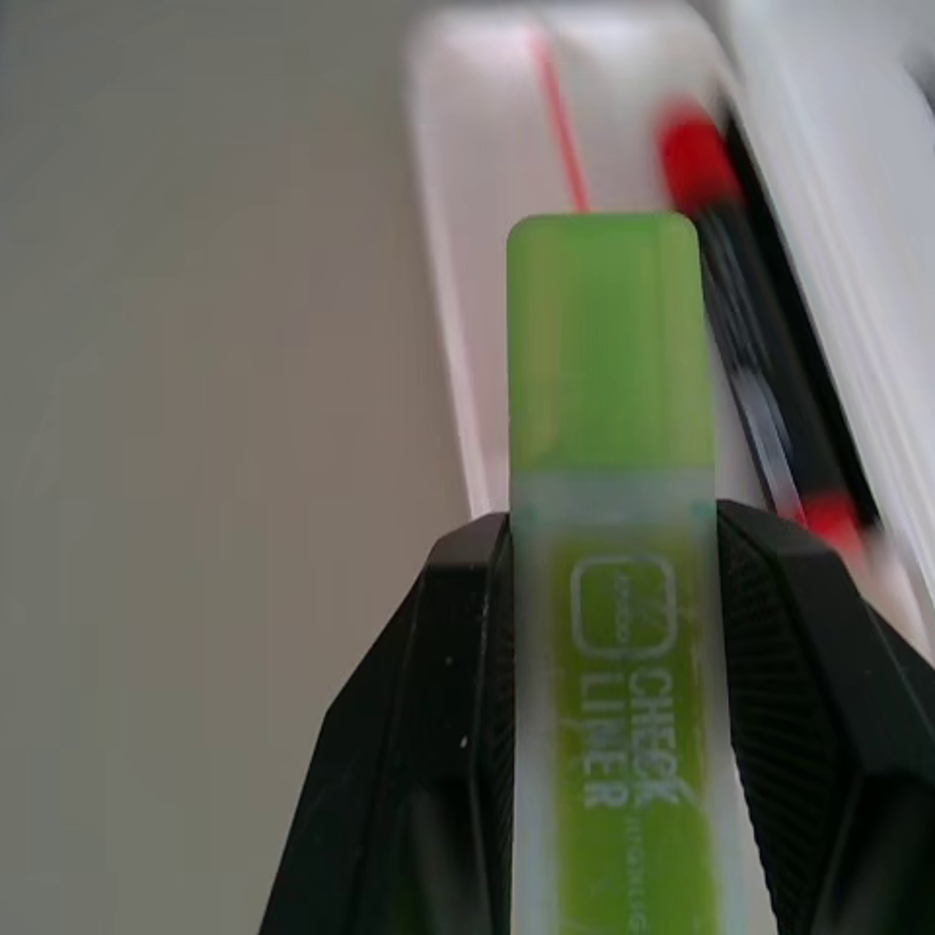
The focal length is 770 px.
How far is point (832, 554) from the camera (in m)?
0.076
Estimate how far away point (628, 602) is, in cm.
8.6
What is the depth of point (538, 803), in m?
0.083
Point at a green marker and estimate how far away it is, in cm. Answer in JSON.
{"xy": [626, 787], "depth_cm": 8.2}
